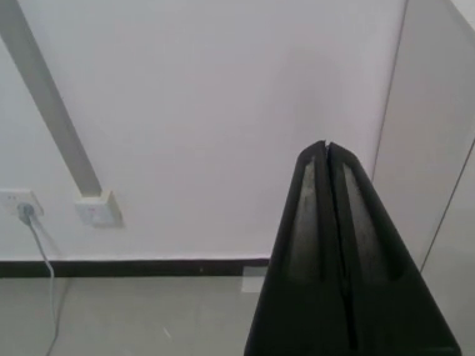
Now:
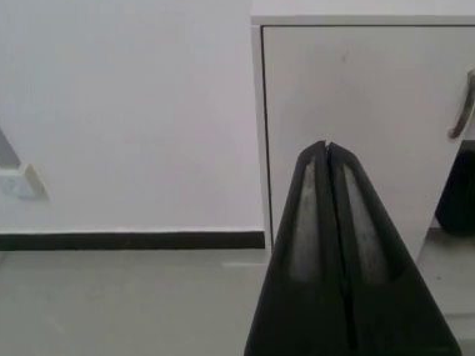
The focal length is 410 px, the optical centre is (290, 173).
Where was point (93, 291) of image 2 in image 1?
[169, 323]
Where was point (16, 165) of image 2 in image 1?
[98, 192]
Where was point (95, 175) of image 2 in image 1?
[181, 202]
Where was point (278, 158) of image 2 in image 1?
[460, 206]
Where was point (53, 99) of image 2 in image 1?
[150, 125]
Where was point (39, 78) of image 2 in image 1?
[140, 103]
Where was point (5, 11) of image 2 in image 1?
[116, 33]
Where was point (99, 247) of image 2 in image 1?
[171, 274]
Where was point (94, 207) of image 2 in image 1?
[172, 234]
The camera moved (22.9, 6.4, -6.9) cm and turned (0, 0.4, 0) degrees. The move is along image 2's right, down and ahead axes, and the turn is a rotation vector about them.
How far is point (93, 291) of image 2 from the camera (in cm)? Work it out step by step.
Match in image 1: (169, 323)
Lens distortion: small
With the camera's turn undone = (169, 323) rotated by (0, -0.4, 0) degrees = (166, 323)
Shift in x = 166 - 93 = 73 px
Pixels from centre = 166 - 290 = -124 px
Depth = (focal length × move right - pixels from centre × move ahead) / shift = (410 × 22.9 - (-124) × (-6.9)) / 73 = (9389 - 855.6) / 73 = 8533.4 / 73 = 116.9 cm
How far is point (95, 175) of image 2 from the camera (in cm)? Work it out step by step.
Match in image 1: (181, 202)
Lens distortion: small
With the camera's turn undone = (181, 202) rotated by (0, -0.4, 0) degrees = (178, 202)
Shift in x = 178 - 95 = 83 px
Pixels from centre = 178 - 290 = -112 px
Depth = (focal length × move right - pixels from centre × move ahead) / shift = (410 × 22.9 - (-112) × (-6.9)) / 83 = (9389 - 772.8) / 83 = 8616.2 / 83 = 103.8 cm
